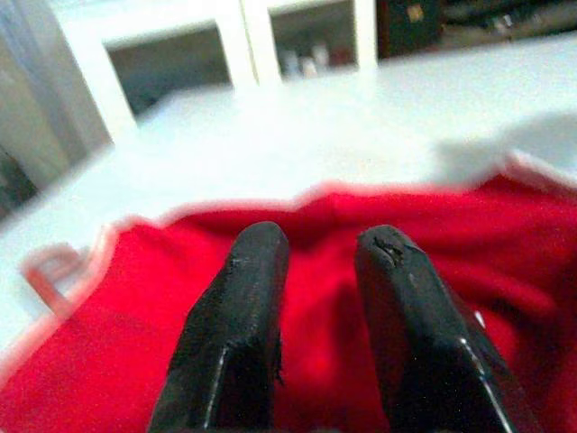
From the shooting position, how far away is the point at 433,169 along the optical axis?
274mm

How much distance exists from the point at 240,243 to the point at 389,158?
249 millimetres

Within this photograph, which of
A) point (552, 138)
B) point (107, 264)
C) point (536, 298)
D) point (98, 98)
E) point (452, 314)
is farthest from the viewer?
point (98, 98)

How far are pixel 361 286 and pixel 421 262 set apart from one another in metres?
0.021

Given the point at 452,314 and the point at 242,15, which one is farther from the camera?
the point at 242,15

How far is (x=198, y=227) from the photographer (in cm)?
22.6

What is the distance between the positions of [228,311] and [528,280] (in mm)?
117

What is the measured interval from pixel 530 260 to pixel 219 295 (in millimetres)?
120

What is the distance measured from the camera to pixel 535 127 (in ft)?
1.015

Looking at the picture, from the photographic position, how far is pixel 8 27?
3.169 feet

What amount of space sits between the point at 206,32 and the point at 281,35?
206 mm

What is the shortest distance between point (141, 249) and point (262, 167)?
0.158 metres

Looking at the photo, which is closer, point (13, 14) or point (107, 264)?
point (107, 264)

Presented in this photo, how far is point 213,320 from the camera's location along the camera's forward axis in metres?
0.060

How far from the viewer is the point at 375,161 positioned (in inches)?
12.00

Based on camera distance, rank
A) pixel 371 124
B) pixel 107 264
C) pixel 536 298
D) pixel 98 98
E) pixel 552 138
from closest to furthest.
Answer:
pixel 536 298 → pixel 107 264 → pixel 552 138 → pixel 371 124 → pixel 98 98

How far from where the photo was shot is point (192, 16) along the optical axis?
0.797m

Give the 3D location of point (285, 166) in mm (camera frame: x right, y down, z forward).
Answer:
(-5, -47, 330)

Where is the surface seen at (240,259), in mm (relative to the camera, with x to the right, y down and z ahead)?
(-10, 8, 73)

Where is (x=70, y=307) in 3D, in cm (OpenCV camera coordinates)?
(-10.9, 4.4, 17.8)

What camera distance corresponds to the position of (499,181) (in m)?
0.166

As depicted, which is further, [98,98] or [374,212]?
[98,98]

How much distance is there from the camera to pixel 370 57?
1.002m
